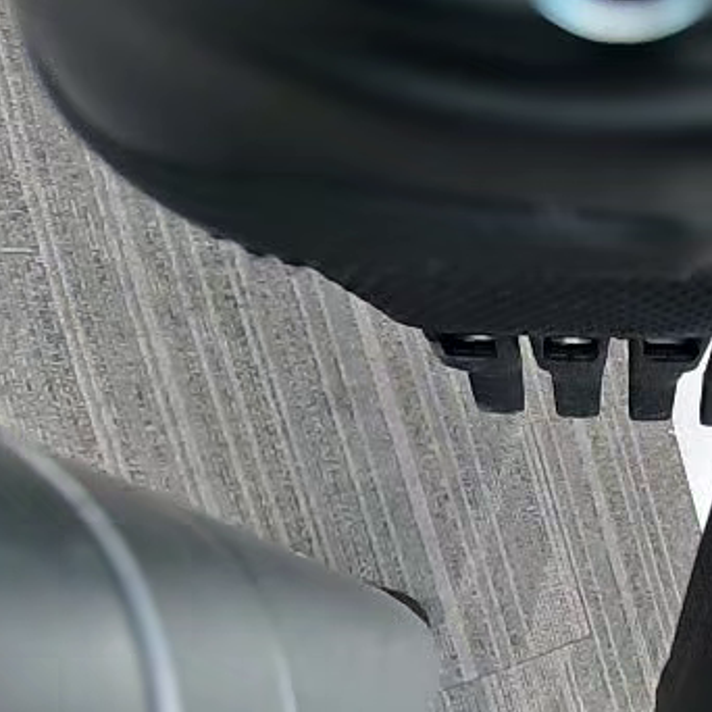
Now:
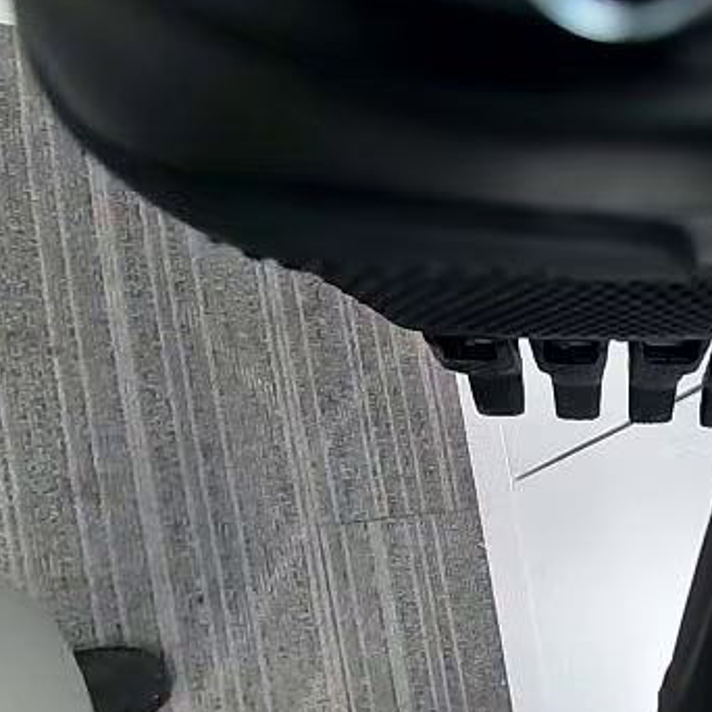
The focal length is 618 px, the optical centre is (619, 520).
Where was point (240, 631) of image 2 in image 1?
[481, 524]
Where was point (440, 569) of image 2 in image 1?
[638, 459]
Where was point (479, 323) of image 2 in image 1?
on the gripper
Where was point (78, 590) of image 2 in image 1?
[348, 493]
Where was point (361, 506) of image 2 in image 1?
hidden
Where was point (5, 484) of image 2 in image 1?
[273, 401]
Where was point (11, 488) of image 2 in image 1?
[279, 405]
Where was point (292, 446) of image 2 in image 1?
hidden
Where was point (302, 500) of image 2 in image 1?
hidden
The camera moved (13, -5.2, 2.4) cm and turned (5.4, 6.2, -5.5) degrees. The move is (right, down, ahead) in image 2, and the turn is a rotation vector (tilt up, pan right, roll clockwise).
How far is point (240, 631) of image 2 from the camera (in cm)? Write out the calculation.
Same point in image 1: (481, 524)
Lens distortion: small
With the camera's turn undone = (481, 524) rotated by (-5.4, -6.2, 5.5) degrees = (405, 566)
Shift in x = 405 − 240 = 165 px
Pixels from centre = 405 − 619 = -214 px
Depth = (focal length × move right − pixels from centre × move ahead) / shift = (618 × 13 − (-214) × 2.4) / 165 = (8034 − (-513.6)) / 165 = 8547.6 / 165 = 51.8 cm
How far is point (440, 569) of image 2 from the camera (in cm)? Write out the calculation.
Same point in image 1: (638, 459)
Lens distortion: small
With the camera's turn undone = (638, 459) rotated by (-5.4, -6.2, 5.5) degrees = (574, 516)
Shift in x = 574 − 440 = 134 px
Pixels from centre = 574 − 619 = -45 px
Depth = (focal length × move right − pixels from centre × move ahead) / shift = (618 × 13 − (-45) × 2.4) / 134 = (8034 − (-108)) / 134 = 8142 / 134 = 60.8 cm
